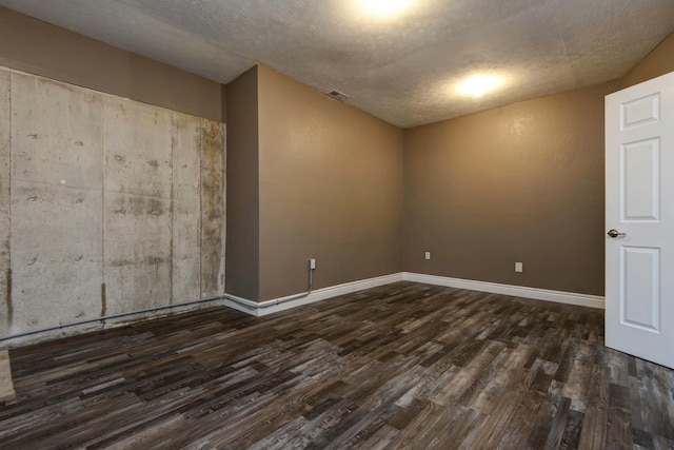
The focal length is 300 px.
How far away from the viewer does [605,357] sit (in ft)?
7.45

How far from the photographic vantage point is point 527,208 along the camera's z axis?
4.14m

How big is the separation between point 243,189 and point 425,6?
247cm

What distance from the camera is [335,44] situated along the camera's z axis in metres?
2.88

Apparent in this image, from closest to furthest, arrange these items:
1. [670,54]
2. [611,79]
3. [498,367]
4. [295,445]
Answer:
[295,445] < [498,367] < [670,54] < [611,79]

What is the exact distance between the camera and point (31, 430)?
4.78 feet

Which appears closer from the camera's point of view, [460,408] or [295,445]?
[295,445]

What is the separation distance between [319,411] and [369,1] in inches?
110

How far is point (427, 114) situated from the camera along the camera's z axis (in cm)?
467

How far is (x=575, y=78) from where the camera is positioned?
3.48m

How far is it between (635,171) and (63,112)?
4781mm

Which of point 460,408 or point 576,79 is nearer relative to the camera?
point 460,408

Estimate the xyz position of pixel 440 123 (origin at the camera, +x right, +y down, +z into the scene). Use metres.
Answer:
(1.71, -1.67, 4.95)

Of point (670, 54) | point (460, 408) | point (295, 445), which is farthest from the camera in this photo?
point (670, 54)

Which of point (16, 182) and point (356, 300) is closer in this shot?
point (16, 182)

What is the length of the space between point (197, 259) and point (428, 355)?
2.71 meters

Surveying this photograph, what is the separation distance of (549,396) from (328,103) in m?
3.79

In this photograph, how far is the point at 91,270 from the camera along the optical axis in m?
2.77

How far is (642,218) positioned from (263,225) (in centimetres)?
334

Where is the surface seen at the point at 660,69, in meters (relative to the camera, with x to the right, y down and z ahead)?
(3.01, -1.45, 2.79)

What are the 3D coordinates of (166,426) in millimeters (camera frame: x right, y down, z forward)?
(-843, 997, 1485)

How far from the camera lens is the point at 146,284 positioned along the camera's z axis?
3.12 meters

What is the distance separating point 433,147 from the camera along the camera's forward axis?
5.05 meters
